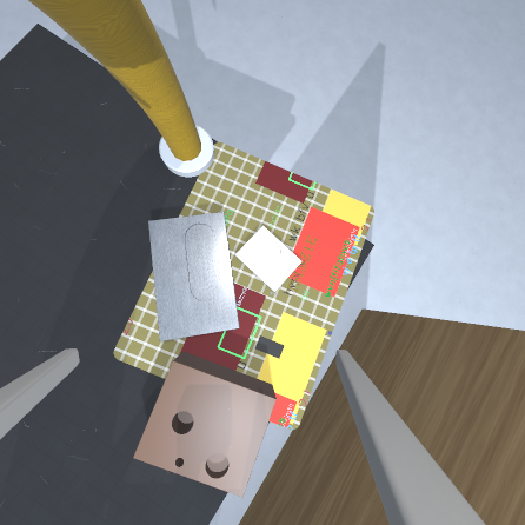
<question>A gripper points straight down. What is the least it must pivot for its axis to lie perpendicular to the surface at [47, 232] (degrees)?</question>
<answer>0</answer>
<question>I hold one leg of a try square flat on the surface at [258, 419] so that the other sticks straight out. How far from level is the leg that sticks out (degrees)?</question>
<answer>90</answer>
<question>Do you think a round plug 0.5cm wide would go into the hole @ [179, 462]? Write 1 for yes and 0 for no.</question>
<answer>1</answer>
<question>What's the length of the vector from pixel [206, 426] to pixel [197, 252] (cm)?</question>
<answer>24.4</answer>
